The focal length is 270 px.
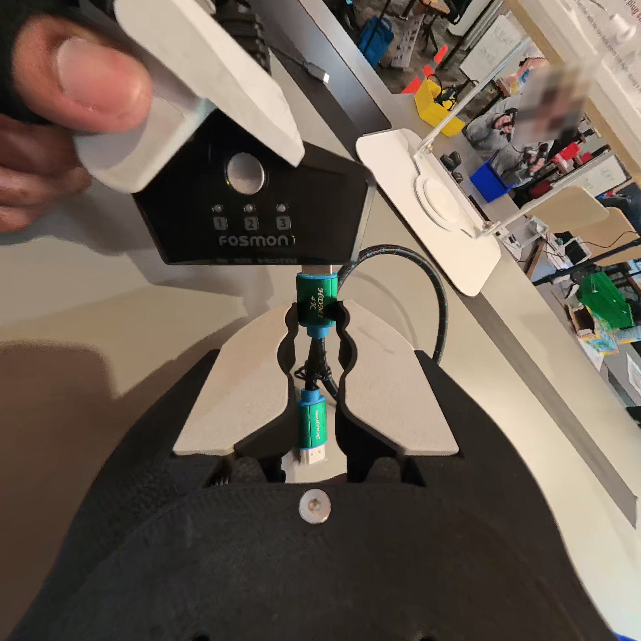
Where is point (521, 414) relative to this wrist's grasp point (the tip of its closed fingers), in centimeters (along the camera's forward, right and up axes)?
(13.9, 21.3, -10.7)

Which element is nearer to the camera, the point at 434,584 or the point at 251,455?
the point at 434,584

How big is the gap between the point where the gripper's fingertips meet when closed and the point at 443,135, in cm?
197.4

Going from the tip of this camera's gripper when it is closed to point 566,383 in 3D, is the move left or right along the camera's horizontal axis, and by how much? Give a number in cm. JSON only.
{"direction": "right", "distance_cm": 32.7}

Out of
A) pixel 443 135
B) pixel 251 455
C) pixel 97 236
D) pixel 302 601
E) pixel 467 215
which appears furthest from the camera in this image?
pixel 443 135

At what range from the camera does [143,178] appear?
9.0 cm

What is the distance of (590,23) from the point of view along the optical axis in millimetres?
231

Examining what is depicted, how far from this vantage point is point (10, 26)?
60 millimetres

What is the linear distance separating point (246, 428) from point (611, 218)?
2145 mm

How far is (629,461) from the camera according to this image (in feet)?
1.21

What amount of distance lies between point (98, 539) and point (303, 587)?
3.9 cm

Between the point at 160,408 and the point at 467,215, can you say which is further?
the point at 467,215

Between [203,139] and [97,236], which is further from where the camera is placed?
[97,236]

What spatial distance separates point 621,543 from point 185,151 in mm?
518

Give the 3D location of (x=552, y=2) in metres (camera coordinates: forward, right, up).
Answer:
(0.230, 0.199, 0.272)

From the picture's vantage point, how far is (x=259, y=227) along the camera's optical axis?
0.11 metres

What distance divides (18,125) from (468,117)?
15.657 ft

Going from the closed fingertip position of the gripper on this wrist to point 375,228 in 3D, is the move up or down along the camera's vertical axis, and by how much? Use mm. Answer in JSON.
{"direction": "up", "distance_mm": 84}

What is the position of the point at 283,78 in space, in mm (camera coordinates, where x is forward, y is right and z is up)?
(282, -39, 254)

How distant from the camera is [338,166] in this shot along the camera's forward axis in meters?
0.10

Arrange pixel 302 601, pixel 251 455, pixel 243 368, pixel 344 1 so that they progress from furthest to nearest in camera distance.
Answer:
pixel 344 1 → pixel 243 368 → pixel 251 455 → pixel 302 601

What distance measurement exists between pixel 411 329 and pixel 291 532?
219 millimetres

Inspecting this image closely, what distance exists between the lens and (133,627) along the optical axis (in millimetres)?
37

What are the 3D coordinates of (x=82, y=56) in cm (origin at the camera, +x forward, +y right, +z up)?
(6.5, -5.7, 6.3)

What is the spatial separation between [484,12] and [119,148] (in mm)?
6265

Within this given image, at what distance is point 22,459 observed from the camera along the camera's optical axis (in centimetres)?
10.6

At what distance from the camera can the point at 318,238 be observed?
114 millimetres
